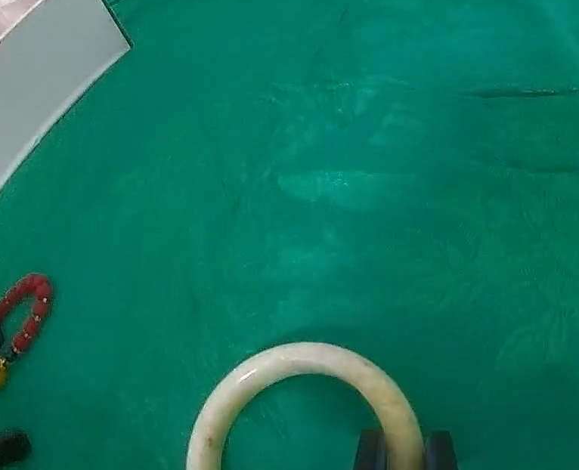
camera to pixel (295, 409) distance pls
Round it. Approximately 14 centimeters.
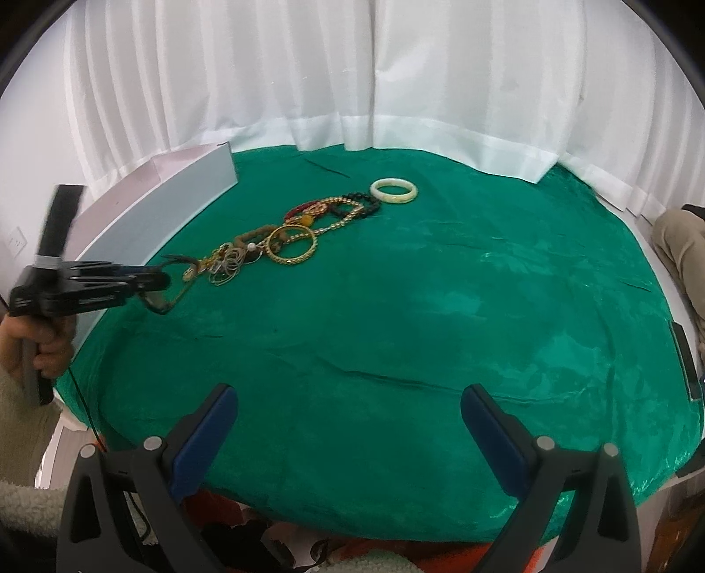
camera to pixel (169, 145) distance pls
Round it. Approximately 64 centimeters.
